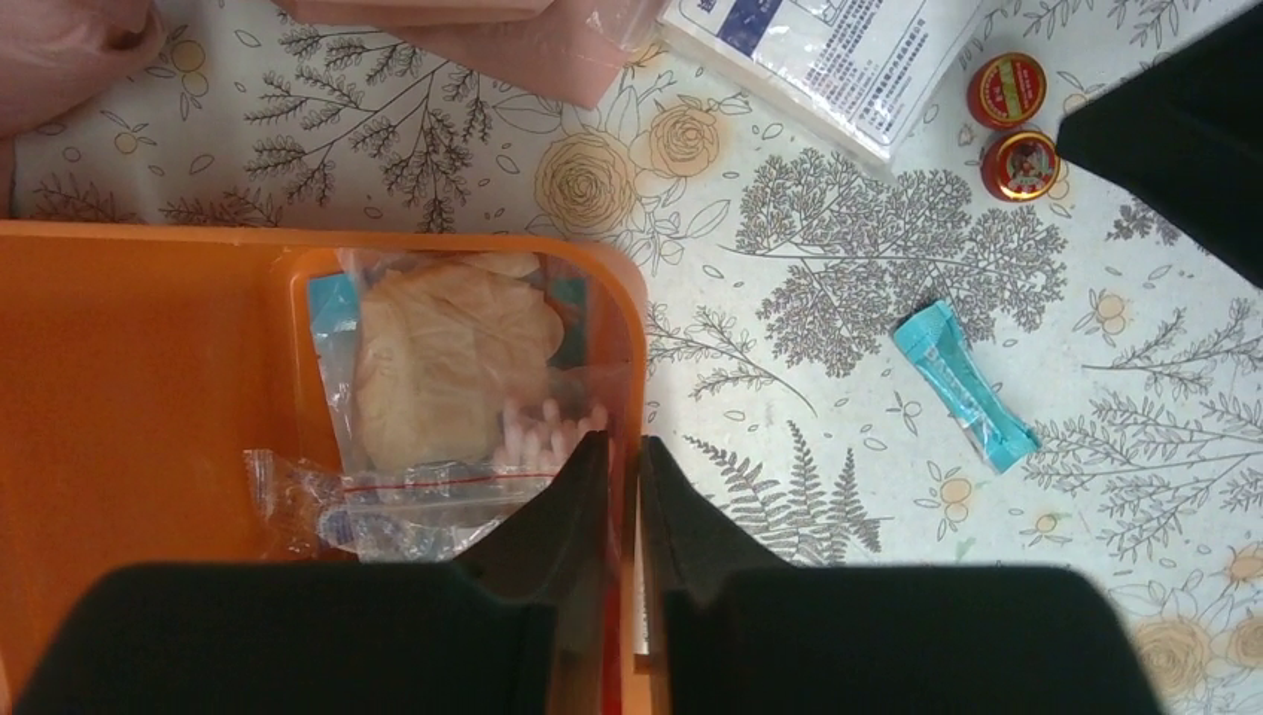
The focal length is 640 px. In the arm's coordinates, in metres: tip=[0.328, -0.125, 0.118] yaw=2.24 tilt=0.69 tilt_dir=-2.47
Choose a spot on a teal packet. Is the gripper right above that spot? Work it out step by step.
Teal packet: at (927, 335)
Where the gripper would land: (625, 445)
Error right in the picture ~ 0.118 m
Error up in the picture ~ 0.012 m
Picture right, in the arm's axes = (cos(yaw), sin(yaw)) = (cos(2.24), sin(2.24)) = (-0.620, 0.784)
Picture up, in the arm's axes = (-sin(yaw), cos(yaw)) = (-0.784, -0.620)
Move = error right * picture right + error up * picture up = 0.118 * (-0.620, 0.784) + 0.012 * (-0.784, -0.620) = (-0.083, 0.085) m
Target = tip + move = (0.328, -0.125) + (-0.083, 0.085) = (0.245, -0.040) m
Distance to move = sqrt((-0.083)**2 + 0.085**2) = 0.119 m
Lined up (within 0.02 m)? 0.119 >= 0.02, so no
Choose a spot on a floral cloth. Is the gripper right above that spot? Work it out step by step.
Floral cloth: at (286, 125)
Where the gripper would land: (625, 445)
Error right in the picture ~ -0.132 m
Error up in the picture ~ 0.090 m
Picture right, in the arm's axes = (cos(yaw), sin(yaw)) = (cos(2.24), sin(2.24)) = (-0.620, 0.784)
Picture up, in the arm's axes = (-sin(yaw), cos(yaw)) = (-0.784, -0.620)
Move = error right * picture right + error up * picture up = -0.132 * (-0.620, 0.784) + 0.090 * (-0.784, -0.620) = (0.011, -0.159) m
Target = tip + move = (0.328, -0.125) + (0.011, -0.159) = (0.339, -0.284) m
Distance to move = sqrt(0.011**2 + (-0.159)**2) = 0.159 m
Lined up (within 0.02 m)? 0.159 >= 0.02, so no
